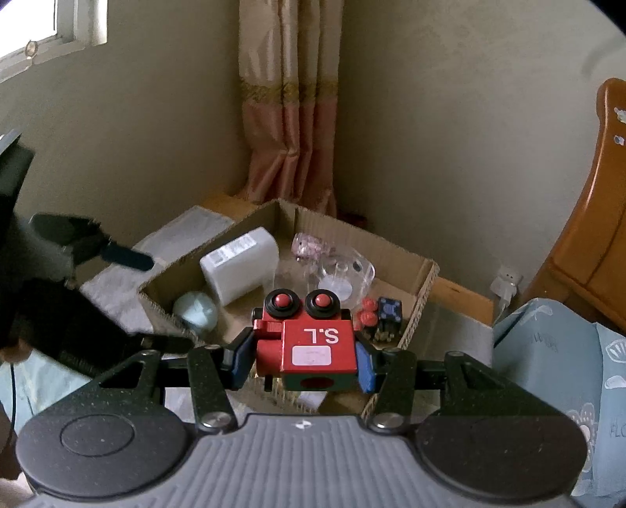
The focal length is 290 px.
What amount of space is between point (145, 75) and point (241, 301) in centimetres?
53.1

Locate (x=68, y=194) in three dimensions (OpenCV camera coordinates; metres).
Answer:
(-0.486, -0.153, 0.444)

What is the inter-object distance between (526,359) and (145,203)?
36.43 inches

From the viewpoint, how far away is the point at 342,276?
1.210ft

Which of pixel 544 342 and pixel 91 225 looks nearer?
pixel 91 225

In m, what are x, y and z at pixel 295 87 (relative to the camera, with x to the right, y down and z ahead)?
(-0.019, -0.411, 0.572)

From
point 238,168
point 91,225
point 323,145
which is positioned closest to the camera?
point 91,225

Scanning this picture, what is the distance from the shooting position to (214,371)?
3.21 inches

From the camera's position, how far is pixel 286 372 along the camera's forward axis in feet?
0.38

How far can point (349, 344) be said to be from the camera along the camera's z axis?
0.12m

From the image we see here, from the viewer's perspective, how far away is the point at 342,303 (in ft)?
1.20

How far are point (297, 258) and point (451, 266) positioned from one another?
2.391 ft

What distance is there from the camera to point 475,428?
47mm

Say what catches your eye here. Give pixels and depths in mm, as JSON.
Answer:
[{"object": "red toy truck", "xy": [313, 344], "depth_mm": 124}]

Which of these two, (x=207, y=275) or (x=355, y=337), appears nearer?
(x=355, y=337)

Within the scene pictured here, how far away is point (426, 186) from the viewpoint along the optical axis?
82.9 centimetres

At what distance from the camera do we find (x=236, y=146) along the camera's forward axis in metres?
0.77

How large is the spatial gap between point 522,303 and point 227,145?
943 millimetres
